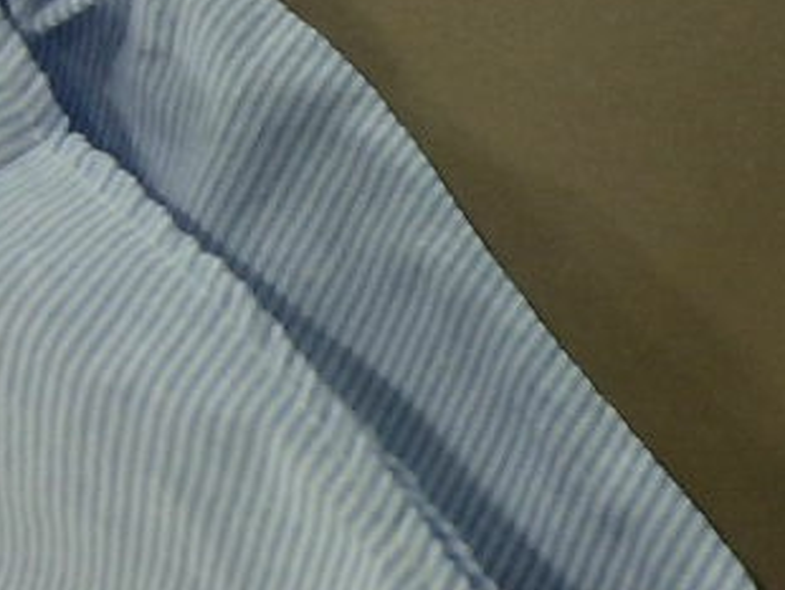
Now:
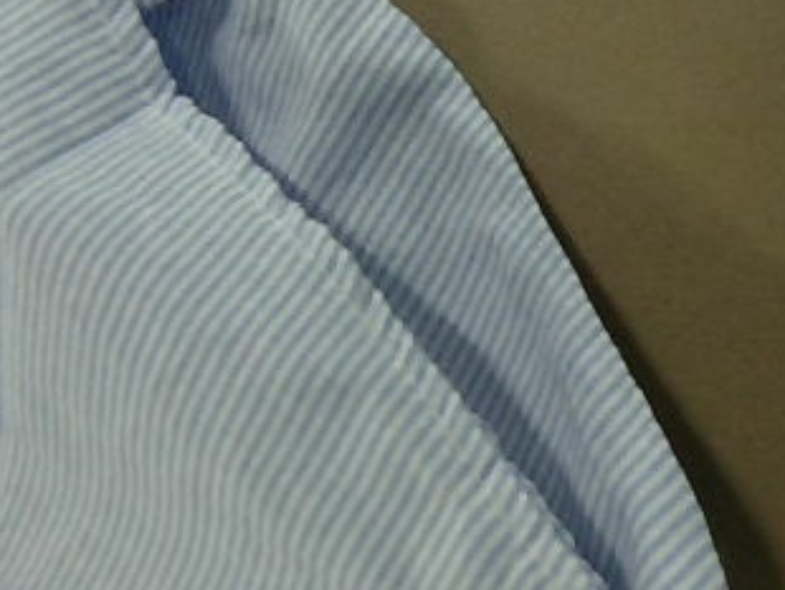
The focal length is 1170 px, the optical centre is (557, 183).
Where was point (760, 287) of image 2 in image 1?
[757, 415]
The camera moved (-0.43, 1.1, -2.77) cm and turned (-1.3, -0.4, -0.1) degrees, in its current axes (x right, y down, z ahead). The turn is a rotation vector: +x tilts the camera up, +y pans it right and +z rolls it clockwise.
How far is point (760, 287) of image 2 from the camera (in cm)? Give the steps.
Match in image 1: (757, 415)
Lens distortion: small
Corrected for the turn = (757, 415) rotated by (1.3, 0.4, 0.1) degrees = (764, 388)
Disparity in y = 388 - 287 = 101 px
Pixels from centre = 388 - 183 = 205 px
Depth = (focal length * move down - pixels from centre * move ahead) / disparity = (1170 * 1.1 - 205 * (-2.77)) / 101 = (1287 - (-567.85)) / 101 = 1854.85 / 101 = 18.4 cm
